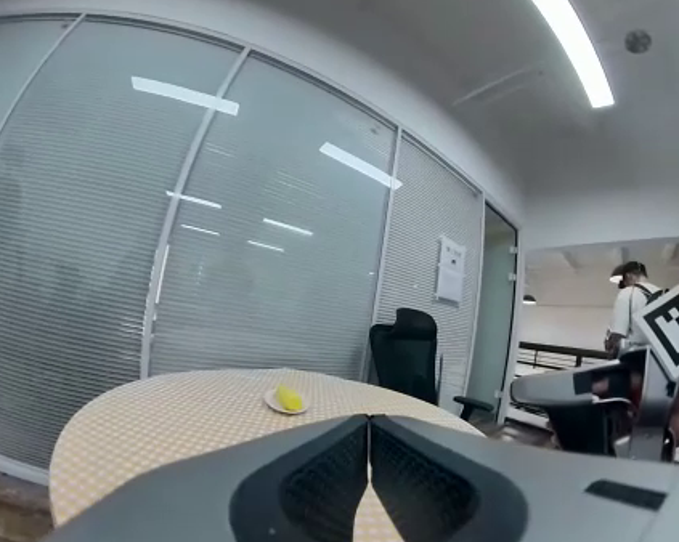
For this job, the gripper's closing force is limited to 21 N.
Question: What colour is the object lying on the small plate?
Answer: Yellow

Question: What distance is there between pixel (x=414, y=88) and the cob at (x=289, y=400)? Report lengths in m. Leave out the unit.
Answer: 2.27

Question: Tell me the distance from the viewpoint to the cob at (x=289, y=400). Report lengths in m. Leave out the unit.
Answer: 0.59

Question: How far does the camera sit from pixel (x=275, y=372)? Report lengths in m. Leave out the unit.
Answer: 0.92

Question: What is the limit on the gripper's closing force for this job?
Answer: The gripper's closing force is limited to 21 N.

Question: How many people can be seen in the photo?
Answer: One person

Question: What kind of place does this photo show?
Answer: It shows an indoor office space with glass partition walls.

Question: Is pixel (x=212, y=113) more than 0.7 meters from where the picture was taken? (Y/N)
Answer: Y

